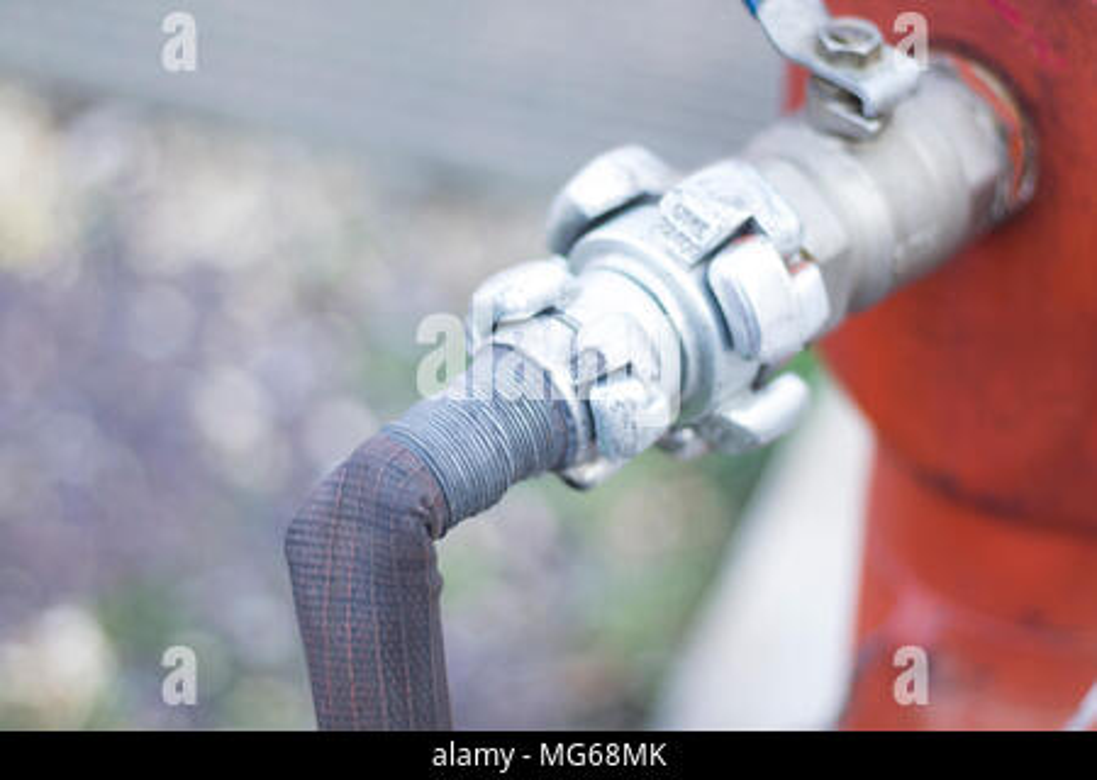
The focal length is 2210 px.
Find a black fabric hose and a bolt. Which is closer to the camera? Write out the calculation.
Black fabric hose: at (398, 535), depth ≈ 53.5 cm
Bolt: at (849, 42), depth ≈ 61.0 cm
Compare the depths: 53.5 < 61.0
Closer to the camera: black fabric hose
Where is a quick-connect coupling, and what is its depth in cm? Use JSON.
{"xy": [744, 264], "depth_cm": 56.7}
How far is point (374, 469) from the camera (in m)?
0.54
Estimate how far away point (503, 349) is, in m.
0.56
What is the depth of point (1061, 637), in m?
0.76
